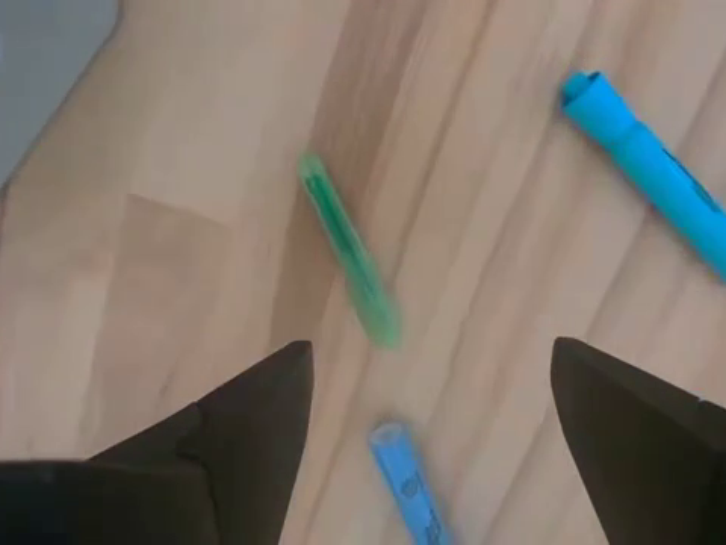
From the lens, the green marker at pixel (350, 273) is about 21 centimetres away.
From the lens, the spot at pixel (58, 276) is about 22 centimetres away.
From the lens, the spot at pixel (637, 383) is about 8 centimetres away.
